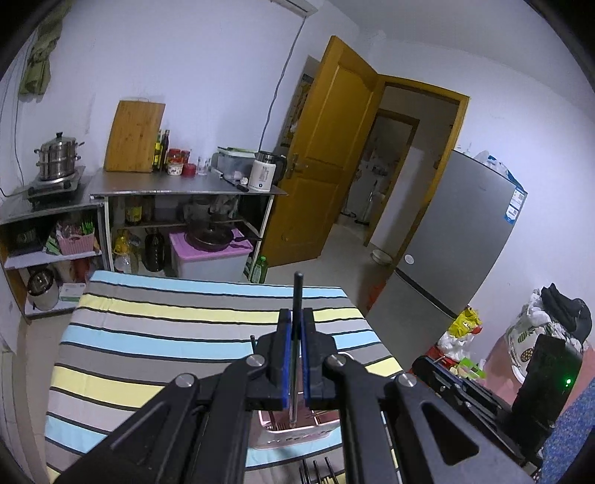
need distance the spot at (444, 91) to the spot at (463, 226)
In cm, please. 122.2 centimeters
Tell me how far into the scene the spot at (463, 226) sits, measured from the camera. In cm, please. 93.2 centimeters
Tell me the distance between the camera and the spot at (192, 227). In cm, please. 138.8 centimeters
how far is it the spot at (432, 322) to the spot at (346, 318)
In cm, please. 83.0 centimeters
How far do you reckon the spot at (463, 282) is from the spot at (192, 227)? In cm, please. 164.8 centimeters
Give me the range from the camera to the spot at (444, 91). In cm, please. 115.6 centimeters
Estimate the distance from the camera to the spot at (412, 312). In cm, please. 118.0 centimeters
Does the spot at (432, 322) appear deeper in the image than the spot at (346, 318)? Yep
